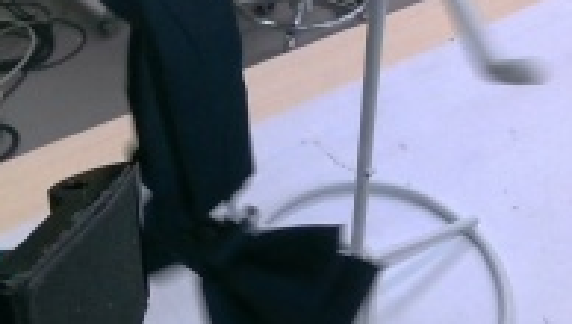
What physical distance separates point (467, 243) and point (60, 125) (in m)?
1.203

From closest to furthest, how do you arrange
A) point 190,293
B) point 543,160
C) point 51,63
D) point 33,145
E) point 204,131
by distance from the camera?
point 204,131
point 190,293
point 543,160
point 33,145
point 51,63

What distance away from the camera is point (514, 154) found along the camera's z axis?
375 mm

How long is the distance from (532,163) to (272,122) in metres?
0.157

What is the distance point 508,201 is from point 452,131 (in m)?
0.061

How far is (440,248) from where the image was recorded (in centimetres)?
32.8

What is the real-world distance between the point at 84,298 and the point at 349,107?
33.9cm

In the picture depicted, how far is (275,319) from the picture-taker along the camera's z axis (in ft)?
0.497

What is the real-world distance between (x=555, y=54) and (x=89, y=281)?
1.415ft

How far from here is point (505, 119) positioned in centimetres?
39.5

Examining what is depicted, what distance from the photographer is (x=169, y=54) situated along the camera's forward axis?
0.416 feet

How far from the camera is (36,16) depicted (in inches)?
63.63

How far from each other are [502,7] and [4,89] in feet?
4.046

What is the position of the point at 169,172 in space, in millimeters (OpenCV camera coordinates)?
(-25, 2, 140)

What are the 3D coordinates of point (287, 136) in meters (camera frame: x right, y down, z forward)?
(0.001, -0.015, 0.388)

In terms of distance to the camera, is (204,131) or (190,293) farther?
(190,293)

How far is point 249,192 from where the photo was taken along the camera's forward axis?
1.164ft

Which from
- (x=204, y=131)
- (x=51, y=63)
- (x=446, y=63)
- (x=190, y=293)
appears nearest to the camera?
(x=204, y=131)

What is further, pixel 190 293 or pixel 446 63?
pixel 446 63

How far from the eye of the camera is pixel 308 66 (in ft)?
1.516

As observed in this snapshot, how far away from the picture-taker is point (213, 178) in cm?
14.3

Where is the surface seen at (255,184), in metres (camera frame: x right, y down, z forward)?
(-0.017, 0.012, 0.360)
